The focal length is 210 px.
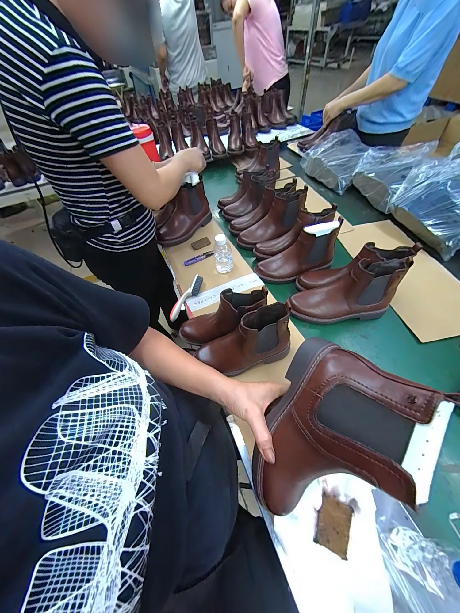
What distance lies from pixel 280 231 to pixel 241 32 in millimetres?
1978

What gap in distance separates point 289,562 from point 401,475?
0.293 m

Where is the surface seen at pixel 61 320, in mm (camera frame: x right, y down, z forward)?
(-159, 13, 201)

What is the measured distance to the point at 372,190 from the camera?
0.910m

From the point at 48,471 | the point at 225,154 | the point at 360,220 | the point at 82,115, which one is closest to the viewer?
the point at 48,471

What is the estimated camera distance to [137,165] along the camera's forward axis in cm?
50.8

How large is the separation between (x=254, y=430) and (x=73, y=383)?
217 millimetres

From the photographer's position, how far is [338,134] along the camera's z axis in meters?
1.113

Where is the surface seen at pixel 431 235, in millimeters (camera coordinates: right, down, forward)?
(695, -246, 735)

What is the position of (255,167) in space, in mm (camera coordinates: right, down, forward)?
(132, -725, 1106)

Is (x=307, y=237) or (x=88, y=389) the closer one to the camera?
(x=88, y=389)

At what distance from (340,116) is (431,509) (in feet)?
5.139

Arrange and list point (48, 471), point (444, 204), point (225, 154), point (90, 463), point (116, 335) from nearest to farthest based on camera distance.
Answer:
1. point (48, 471)
2. point (90, 463)
3. point (116, 335)
4. point (444, 204)
5. point (225, 154)

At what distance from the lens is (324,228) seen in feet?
2.052

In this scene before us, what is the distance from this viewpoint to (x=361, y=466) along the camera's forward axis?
22.1 centimetres

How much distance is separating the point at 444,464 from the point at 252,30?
2.551 meters

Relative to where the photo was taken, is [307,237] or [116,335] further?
[307,237]

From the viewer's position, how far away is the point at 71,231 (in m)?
0.638

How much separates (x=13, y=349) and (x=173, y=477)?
8.75 inches

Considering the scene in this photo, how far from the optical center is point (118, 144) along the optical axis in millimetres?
476

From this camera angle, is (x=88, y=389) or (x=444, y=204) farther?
(x=444, y=204)

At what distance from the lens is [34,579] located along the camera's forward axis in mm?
129

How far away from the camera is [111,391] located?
21.0 centimetres
